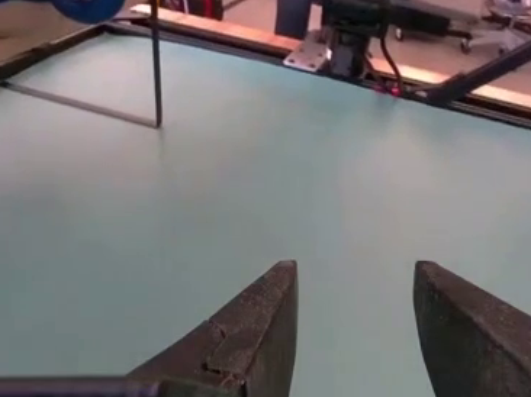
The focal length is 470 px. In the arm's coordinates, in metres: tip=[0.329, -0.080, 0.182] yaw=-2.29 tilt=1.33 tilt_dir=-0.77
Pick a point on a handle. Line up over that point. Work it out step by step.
Handle: pixel (96, 10)
Spot straight below the gripper: below the picture
Gap right in the picture ≈ -0.137 m
Gap up in the picture ≈ 0.203 m
Picture right, in the arm's axes = (cos(yaw), sin(yaw)) = (cos(-2.29), sin(-2.29)) = (-0.659, -0.752)
Picture up, in the arm's axes = (-sin(yaw), cos(yaw)) = (0.752, -0.659)
Move = gap right · picture right + gap up · picture up = -0.137 · (-0.659, -0.752) + 0.203 · (0.752, -0.659) = (0.243, -0.031) m
Goal = tip + move = (0.329, -0.080) + (0.243, -0.031) = (0.572, -0.111) m
Length of the move = √(0.243² + (-0.031)²) = 0.245 m
Already lined up (within 0.02 m)? 0.245 ≥ 0.02, so no
